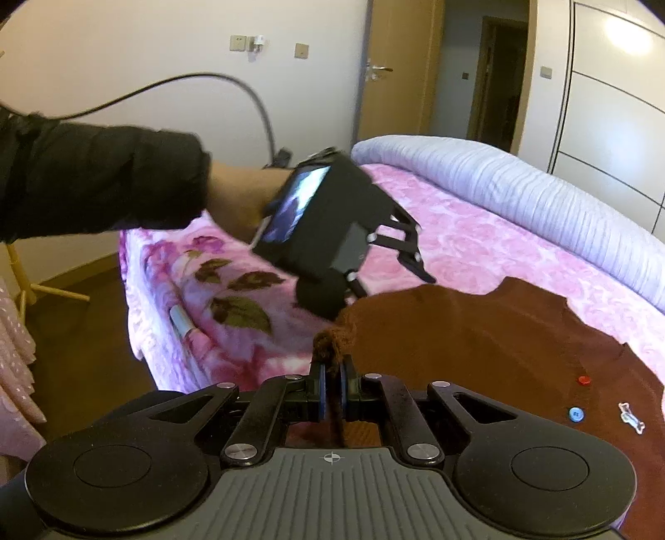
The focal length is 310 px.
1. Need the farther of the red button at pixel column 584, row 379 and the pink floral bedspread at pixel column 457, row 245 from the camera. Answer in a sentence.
Of the red button at pixel column 584, row 379 and the pink floral bedspread at pixel column 457, row 245, the one sitting further away is the pink floral bedspread.
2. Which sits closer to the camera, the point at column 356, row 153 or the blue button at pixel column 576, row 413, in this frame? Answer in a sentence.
In this photo, of the point at column 356, row 153 and the blue button at pixel column 576, row 413, the one closer to the camera is the blue button at pixel column 576, row 413.
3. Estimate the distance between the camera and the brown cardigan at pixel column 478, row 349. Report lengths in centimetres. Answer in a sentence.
The range from the camera to the brown cardigan at pixel column 478, row 349 is 30 cm.
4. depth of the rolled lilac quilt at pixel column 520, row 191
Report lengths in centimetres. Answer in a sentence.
Judging by eye, the rolled lilac quilt at pixel column 520, row 191 is 72 cm from the camera.
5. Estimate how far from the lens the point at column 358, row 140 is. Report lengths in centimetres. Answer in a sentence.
Judging by eye, the point at column 358, row 140 is 175 cm from the camera.
